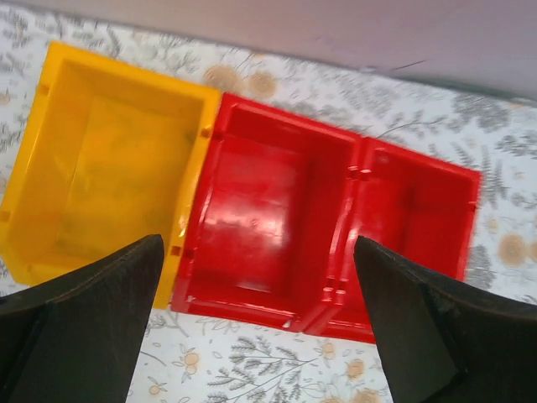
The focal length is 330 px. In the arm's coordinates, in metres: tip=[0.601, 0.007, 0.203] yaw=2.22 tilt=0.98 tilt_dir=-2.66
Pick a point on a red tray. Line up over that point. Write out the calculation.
Red tray: at (265, 241)
Where the gripper would land: (219, 237)
Error right in the image ≈ 0.046 m
Error up in the image ≈ -0.004 m
Image right, in the arm's axes = (cos(yaw), sin(yaw)) = (cos(2.22), sin(2.22)) = (-0.605, 0.797)
Image up, in the arm's axes = (-sin(yaw), cos(yaw)) = (-0.797, -0.605)
Move = error right × image right + error up × image up = 0.046 × (-0.605, 0.797) + (-0.004) × (-0.797, -0.605) = (-0.025, 0.039) m
Goal = tip + move = (0.601, 0.007) + (-0.025, 0.039) = (0.576, 0.046) m
Length of the move = √((-0.025)² + 0.039²) = 0.046 m
Lined up already (within 0.02 m)? 0.046 ≥ 0.02, so no
